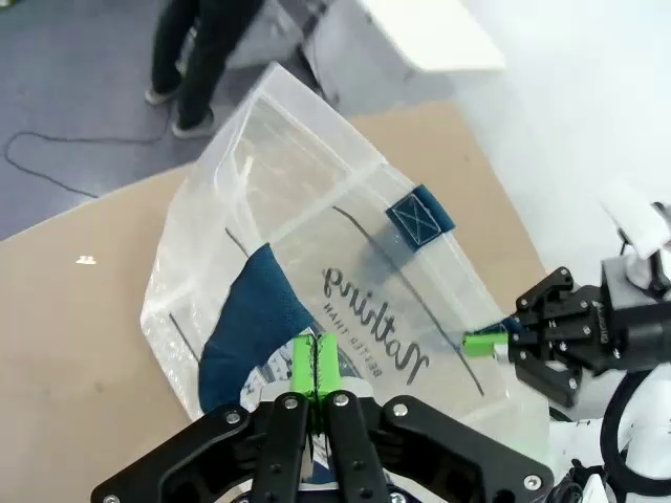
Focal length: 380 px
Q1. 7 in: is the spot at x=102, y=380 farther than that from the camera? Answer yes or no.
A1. Yes

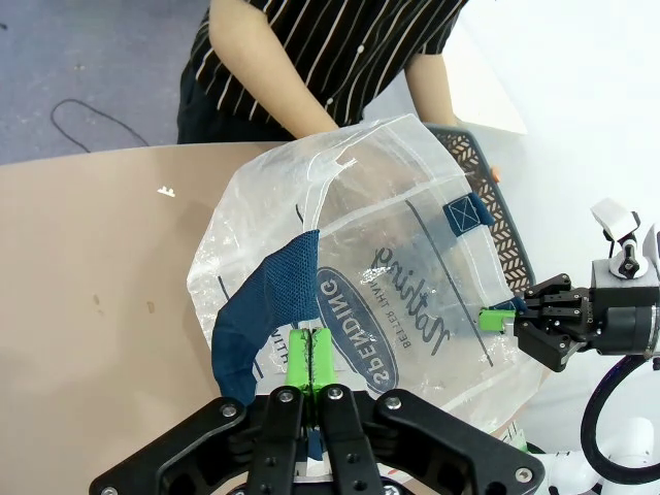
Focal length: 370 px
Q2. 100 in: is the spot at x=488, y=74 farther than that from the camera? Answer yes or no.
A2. No

